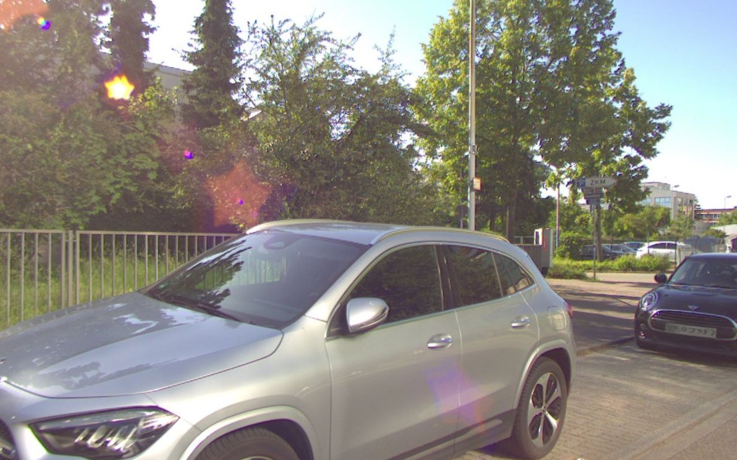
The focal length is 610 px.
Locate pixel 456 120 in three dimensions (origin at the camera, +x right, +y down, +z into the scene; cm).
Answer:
(335, -410, 2459)

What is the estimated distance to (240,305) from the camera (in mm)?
4419

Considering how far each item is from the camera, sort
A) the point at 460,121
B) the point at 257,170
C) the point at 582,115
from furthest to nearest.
the point at 460,121 → the point at 582,115 → the point at 257,170

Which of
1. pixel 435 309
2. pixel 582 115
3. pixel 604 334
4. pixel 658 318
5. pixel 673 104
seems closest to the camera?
pixel 435 309

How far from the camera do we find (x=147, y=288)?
381cm

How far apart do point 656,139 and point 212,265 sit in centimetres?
2929

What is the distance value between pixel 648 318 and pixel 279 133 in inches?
295

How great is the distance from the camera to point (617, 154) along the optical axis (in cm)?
3065

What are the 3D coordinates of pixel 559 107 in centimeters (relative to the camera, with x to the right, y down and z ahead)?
(717, -448, 2467)

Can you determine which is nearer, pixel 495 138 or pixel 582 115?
pixel 582 115

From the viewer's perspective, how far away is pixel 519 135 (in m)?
25.5

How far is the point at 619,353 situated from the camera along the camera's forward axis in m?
8.87

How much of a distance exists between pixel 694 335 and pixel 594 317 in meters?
3.26

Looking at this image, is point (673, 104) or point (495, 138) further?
point (673, 104)

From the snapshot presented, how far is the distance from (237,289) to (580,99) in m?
22.6

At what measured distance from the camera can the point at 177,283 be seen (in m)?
3.88

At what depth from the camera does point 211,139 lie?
14250 mm

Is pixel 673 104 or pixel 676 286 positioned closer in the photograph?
pixel 676 286

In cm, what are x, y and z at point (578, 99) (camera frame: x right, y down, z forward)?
(736, -446, 2305)

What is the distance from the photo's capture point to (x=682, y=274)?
33.7ft

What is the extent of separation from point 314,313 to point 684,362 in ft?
20.1

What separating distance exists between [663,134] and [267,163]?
2521 cm

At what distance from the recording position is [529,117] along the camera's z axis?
79.8 ft
